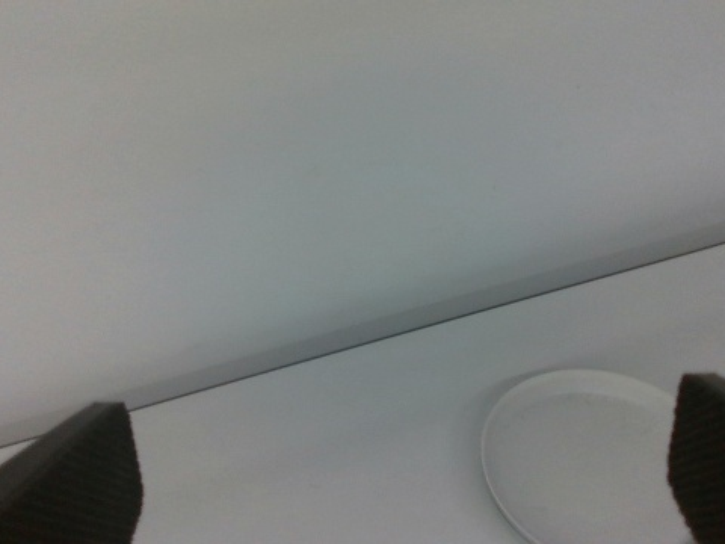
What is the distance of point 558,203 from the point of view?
0.71m

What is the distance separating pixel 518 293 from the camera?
776mm

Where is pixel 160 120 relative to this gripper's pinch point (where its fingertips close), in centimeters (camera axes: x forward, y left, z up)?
(39.3, 15.6, 14.4)

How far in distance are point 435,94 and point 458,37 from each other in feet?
0.16

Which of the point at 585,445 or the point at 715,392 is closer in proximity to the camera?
the point at 715,392

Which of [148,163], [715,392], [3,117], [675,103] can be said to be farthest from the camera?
[675,103]

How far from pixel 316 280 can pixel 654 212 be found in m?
0.40

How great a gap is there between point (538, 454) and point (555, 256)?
0.28m

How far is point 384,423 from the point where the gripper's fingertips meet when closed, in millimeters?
479

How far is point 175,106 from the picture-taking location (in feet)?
1.67

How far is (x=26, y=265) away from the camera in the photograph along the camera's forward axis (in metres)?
0.54

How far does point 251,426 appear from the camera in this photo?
0.59 m

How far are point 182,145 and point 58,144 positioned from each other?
0.09 meters

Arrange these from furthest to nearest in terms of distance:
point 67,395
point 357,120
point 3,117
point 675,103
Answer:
point 675,103, point 67,395, point 357,120, point 3,117

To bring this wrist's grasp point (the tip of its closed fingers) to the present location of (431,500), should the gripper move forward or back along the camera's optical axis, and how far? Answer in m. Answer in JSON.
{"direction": "forward", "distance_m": 0.408}

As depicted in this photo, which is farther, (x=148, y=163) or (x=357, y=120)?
(x=357, y=120)

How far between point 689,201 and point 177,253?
57.6 centimetres

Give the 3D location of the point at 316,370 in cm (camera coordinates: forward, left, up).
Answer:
(63.9, 4.3, -9.3)

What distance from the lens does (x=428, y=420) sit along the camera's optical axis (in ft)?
1.93

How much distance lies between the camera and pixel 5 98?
466 millimetres

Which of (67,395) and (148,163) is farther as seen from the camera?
(67,395)

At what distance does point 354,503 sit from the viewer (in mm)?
528

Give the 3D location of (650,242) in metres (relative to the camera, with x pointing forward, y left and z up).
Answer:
(0.807, -0.340, 0.035)

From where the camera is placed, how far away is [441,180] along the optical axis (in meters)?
0.64

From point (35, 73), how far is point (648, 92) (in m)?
0.54

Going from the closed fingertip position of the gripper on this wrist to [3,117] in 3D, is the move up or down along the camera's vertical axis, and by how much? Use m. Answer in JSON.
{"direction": "up", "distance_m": 0.137}

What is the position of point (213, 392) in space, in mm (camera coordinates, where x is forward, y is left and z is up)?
(624, 135, -109)
